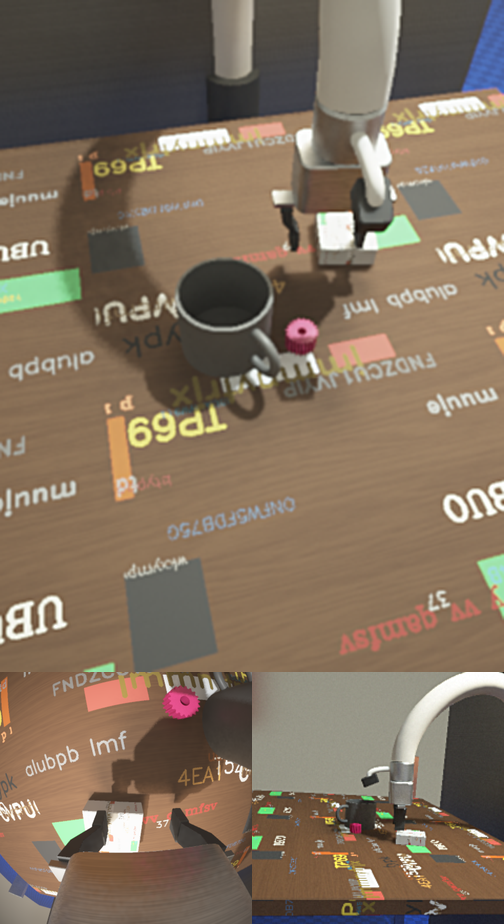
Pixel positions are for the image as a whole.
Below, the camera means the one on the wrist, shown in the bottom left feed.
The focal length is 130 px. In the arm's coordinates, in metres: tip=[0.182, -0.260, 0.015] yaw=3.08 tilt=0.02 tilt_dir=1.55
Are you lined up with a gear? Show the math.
Gear: pixel (184, 700)
Spot straight below the gripper: (139, 816)
Error right in the image ~ 0.045 m
Error up in the image ~ 0.118 m
Image right, in the arm's axes = (cos(yaw), sin(yaw)) = (cos(3.08), sin(3.08)) = (-0.998, 0.062)
Image up, in the arm's axes = (-sin(yaw), cos(yaw)) = (-0.062, -0.998)
Move = error right * image right + error up * image up = 0.045 * (-0.998, 0.062) + 0.118 * (-0.062, -0.998) = (-0.052, -0.115) m
New position = tip + move = (0.182, -0.260) + (-0.052, -0.115) = (0.130, -0.375) m
Length of the move = sqrt((-0.052)**2 + (-0.115)**2) = 0.126 m
Lined up (within 0.02 m)? 0.126 >= 0.02, so no
